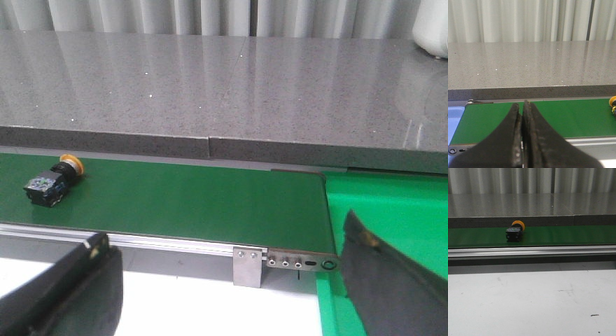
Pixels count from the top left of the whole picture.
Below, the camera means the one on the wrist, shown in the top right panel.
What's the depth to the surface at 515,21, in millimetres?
Roughly 1042 mm.
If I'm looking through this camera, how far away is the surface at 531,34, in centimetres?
Roughly 111.3 cm.
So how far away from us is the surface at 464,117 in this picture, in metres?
Roughly 0.438 m.
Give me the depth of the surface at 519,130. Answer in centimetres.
Roughly 9.8 cm.
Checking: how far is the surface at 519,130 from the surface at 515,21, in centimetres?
Roughly 103.5 cm.
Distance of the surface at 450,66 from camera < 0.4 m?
No.
